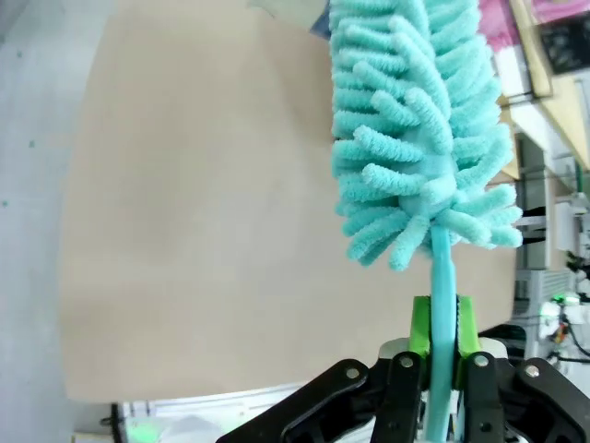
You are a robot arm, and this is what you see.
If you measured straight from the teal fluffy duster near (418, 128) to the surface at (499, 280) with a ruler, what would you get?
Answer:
99.1cm.
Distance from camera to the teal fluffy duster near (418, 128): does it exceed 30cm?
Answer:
No.
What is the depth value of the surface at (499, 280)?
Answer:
91.8cm.
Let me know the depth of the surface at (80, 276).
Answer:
32.1cm.
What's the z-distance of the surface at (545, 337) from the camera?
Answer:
149.5cm.
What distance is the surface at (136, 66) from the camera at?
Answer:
36.6cm.
